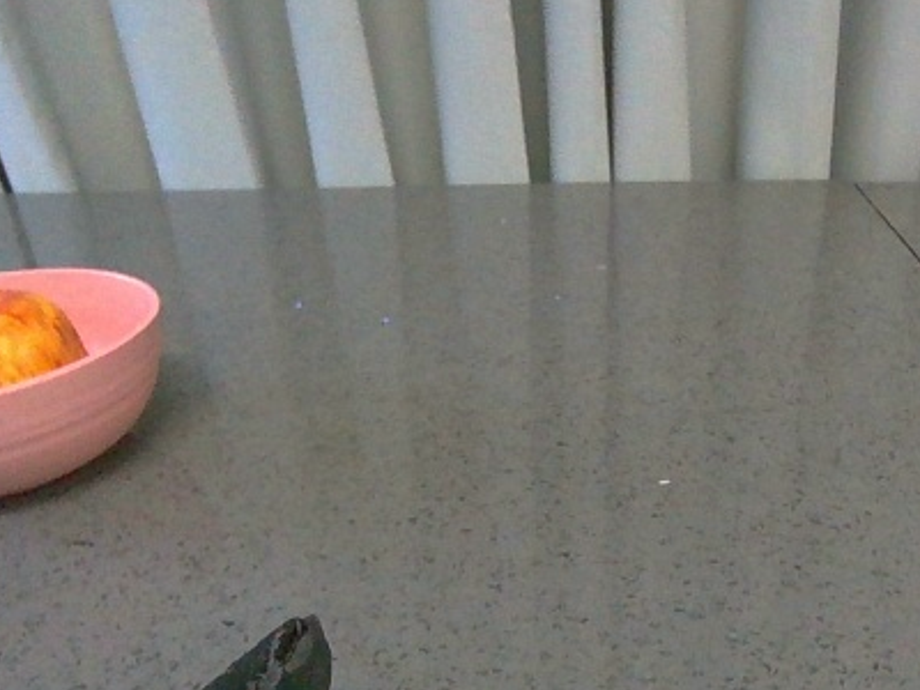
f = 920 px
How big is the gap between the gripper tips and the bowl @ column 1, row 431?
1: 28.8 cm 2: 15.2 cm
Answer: 1
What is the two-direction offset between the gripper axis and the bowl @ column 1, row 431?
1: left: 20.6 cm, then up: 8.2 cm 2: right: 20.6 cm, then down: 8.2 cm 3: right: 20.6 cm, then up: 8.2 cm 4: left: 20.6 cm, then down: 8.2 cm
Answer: 4
